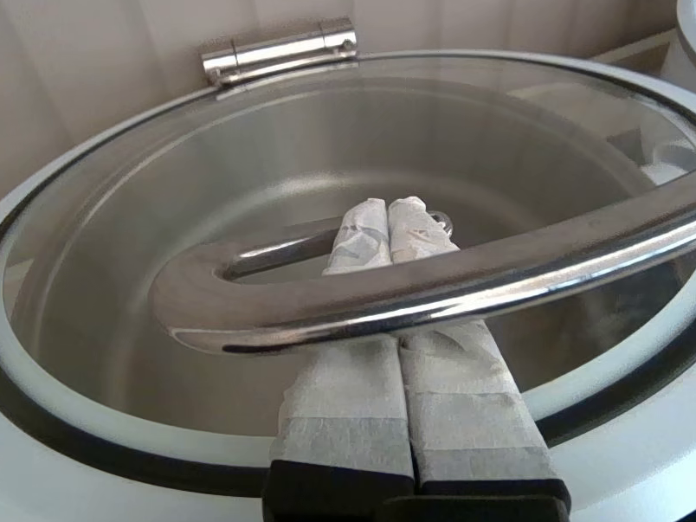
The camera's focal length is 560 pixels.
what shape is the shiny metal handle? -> it's a thick bar that bends back around at the end.
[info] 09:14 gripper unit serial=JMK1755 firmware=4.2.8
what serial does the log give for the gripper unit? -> JMK1755
How far is it from the steel hinge at 279,51 over to point 563,2 (cm)? Just the number. -> 31.0
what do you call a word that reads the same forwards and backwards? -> it's called a palindrome, like 'level'.
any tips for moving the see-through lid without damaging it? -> hold it firmly by the metal handle and move it slowly so the glass doesn't get knocked.
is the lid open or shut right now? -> it looks shut, sitting down on the rim.
